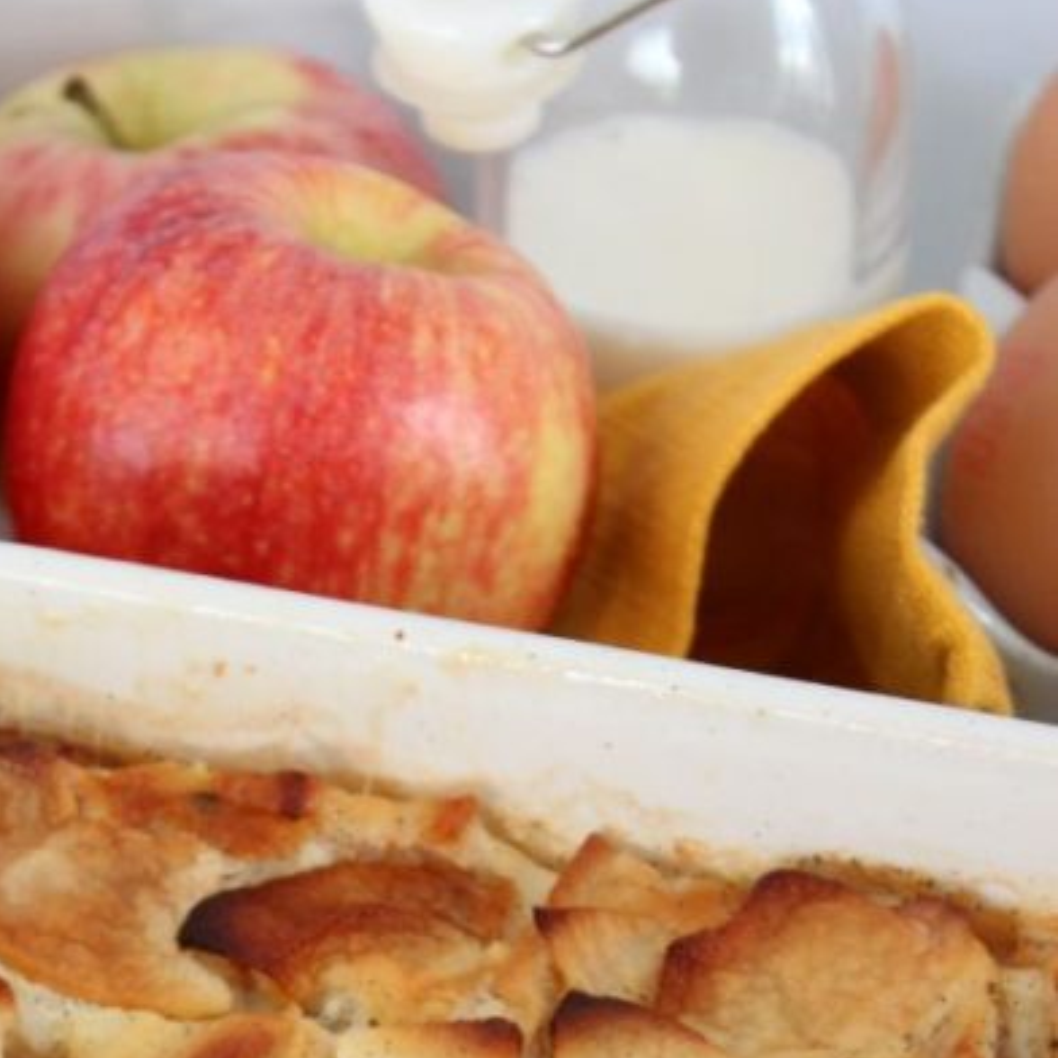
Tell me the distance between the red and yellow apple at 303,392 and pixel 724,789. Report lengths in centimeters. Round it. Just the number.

8

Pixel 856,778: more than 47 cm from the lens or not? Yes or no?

yes

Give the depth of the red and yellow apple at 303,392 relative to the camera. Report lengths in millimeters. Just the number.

659

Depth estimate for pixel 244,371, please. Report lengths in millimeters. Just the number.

661

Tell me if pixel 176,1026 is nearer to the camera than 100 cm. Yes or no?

yes

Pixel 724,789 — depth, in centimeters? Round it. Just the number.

63

